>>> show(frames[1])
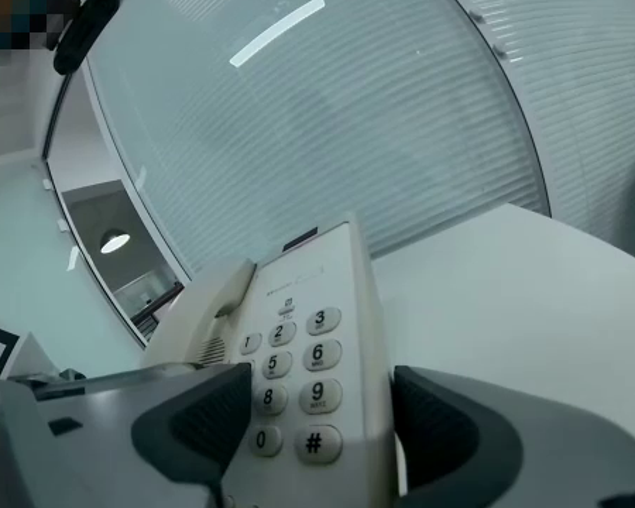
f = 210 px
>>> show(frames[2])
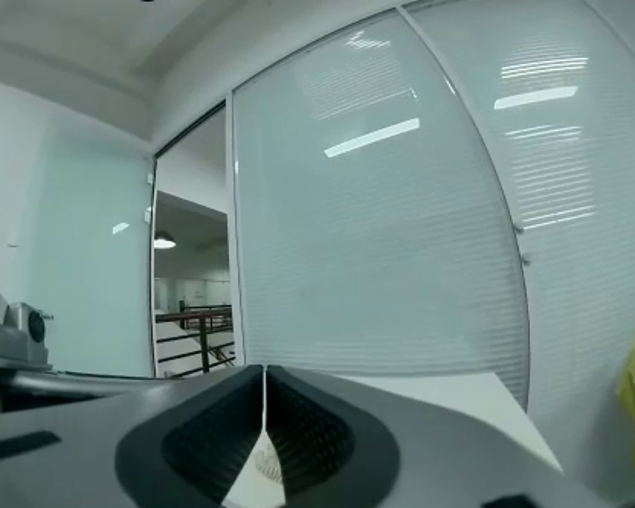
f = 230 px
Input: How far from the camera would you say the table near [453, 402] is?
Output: 480mm.
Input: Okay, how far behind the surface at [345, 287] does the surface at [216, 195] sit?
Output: 1483mm.
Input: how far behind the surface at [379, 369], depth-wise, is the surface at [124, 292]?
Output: 442mm.
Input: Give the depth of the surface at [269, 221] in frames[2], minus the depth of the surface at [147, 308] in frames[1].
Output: -431mm.
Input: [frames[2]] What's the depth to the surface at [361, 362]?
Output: 748mm.
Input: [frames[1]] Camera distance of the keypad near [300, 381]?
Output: 84mm.
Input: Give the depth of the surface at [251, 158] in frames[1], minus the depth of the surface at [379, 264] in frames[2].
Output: -276mm.
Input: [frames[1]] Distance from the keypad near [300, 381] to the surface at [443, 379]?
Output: 59mm.
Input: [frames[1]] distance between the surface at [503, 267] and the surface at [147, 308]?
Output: 2021mm.
